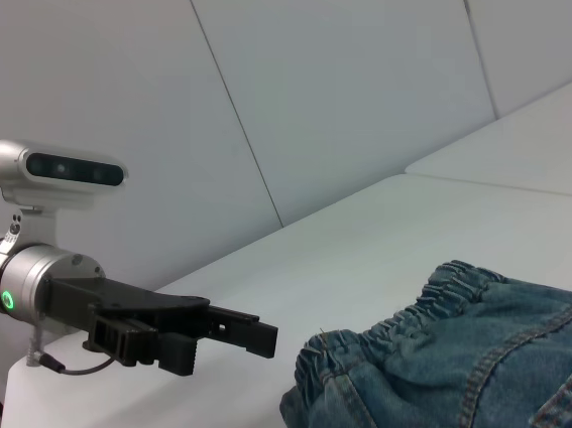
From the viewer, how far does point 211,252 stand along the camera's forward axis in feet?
2.87

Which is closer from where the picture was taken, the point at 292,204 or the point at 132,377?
the point at 132,377

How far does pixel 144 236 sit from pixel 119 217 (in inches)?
1.70

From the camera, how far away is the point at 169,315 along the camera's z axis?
0.40 m

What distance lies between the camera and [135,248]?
835 mm

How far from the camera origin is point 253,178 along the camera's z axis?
34.22 inches

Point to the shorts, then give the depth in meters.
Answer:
(468,376), 0.351 meters

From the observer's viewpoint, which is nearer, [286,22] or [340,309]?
[340,309]

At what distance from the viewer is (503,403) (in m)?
0.34

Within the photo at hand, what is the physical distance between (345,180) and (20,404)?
20.47 inches

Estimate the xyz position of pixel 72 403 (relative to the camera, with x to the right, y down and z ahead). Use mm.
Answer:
(-209, 186, 609)

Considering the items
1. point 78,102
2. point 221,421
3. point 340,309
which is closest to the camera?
point 221,421

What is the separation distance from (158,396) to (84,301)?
18.3 cm

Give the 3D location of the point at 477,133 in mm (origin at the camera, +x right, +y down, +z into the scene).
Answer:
(305, -128, 969)

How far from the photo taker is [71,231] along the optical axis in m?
0.80

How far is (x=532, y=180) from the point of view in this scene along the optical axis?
69.9 centimetres

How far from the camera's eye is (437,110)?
94.0cm

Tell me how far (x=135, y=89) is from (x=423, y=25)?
42.3 centimetres
